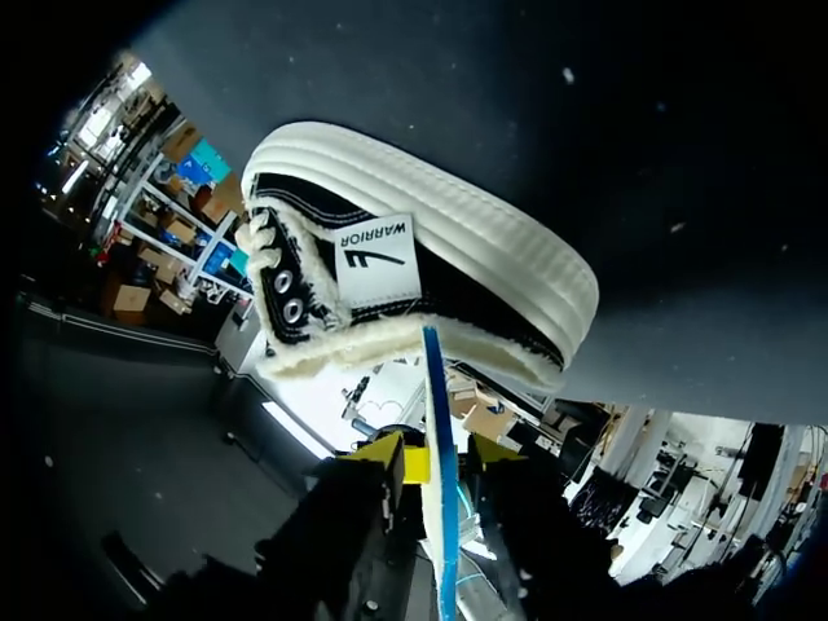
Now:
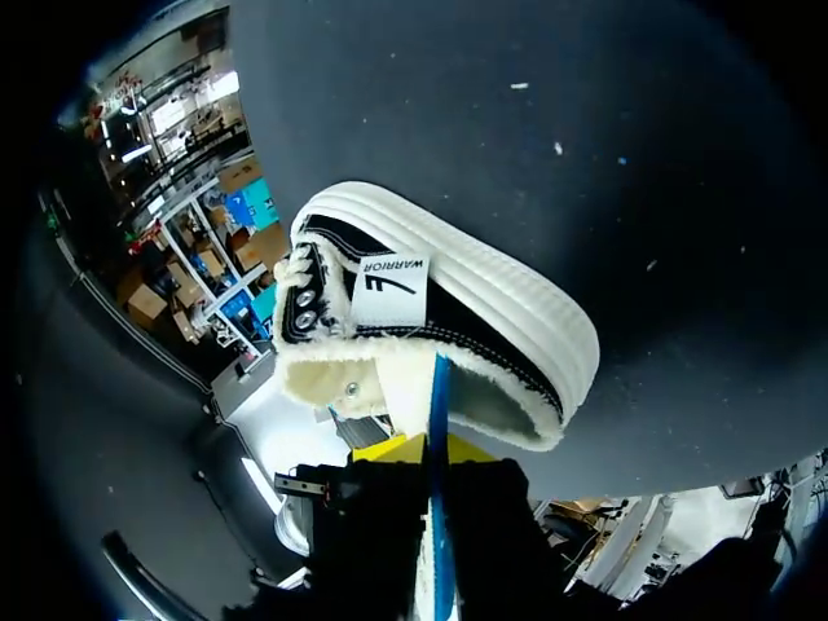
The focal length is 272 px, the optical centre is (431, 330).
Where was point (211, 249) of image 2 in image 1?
[177, 218]
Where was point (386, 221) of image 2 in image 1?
[348, 172]
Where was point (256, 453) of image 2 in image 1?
[276, 395]
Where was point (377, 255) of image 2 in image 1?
[350, 220]
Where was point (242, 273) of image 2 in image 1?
[214, 227]
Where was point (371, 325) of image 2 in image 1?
[366, 306]
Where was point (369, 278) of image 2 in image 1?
[349, 254]
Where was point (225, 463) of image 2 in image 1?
[249, 414]
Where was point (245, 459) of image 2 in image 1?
[266, 404]
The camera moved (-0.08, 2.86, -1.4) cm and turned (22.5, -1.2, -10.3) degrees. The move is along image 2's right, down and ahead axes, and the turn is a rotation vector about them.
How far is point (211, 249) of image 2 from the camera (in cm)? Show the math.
In image 1: (177, 218)
Lens distortion: too large to triangulate
Depth ≈ 191.5 cm
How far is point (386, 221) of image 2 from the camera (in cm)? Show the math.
In image 1: (348, 172)
Lens distortion: too large to triangulate
Depth ≈ 13.8 cm
